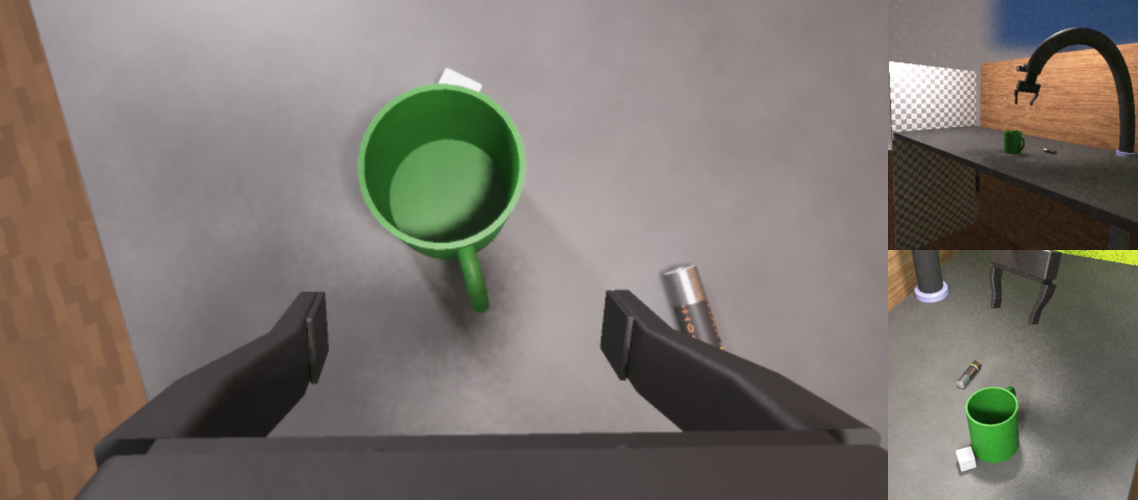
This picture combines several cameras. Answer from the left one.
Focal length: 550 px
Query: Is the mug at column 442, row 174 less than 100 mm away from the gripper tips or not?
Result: no
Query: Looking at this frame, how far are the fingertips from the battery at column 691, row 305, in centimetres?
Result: 25.3
